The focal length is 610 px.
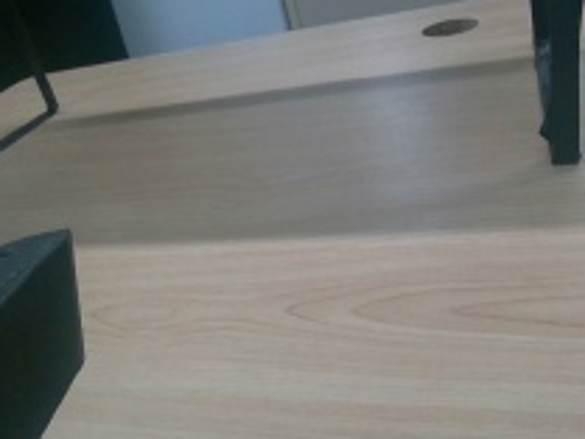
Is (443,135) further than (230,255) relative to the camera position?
Yes

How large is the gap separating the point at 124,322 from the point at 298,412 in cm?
8.7

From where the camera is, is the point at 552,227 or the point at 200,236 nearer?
the point at 552,227

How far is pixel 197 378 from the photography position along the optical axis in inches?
7.46

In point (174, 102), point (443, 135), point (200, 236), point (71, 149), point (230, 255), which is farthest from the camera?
point (174, 102)

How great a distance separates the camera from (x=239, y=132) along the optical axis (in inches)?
14.88

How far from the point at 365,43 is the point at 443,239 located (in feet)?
1.013

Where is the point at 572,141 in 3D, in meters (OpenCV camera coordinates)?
(0.112, -0.031, 0.243)

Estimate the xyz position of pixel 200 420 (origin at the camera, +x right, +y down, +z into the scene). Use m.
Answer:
(-0.026, 0.057, 0.174)

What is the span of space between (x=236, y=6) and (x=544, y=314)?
1.783 meters

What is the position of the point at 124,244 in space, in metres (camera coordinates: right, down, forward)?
(-0.077, 0.012, 0.279)

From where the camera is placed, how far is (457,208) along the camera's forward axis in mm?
242

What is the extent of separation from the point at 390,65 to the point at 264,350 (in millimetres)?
287

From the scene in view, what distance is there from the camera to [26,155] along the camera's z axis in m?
0.439

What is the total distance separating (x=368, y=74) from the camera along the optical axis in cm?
42.4

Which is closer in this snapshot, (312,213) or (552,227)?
(552,227)

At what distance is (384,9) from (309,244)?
159.1 centimetres

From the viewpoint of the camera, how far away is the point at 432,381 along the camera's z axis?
168mm

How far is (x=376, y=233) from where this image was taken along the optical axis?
24.1 centimetres

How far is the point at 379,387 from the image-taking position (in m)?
0.170

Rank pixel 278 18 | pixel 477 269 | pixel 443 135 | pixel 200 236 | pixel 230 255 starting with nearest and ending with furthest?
pixel 477 269, pixel 230 255, pixel 200 236, pixel 443 135, pixel 278 18

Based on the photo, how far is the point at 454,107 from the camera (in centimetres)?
33.5

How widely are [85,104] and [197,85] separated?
0.106 m
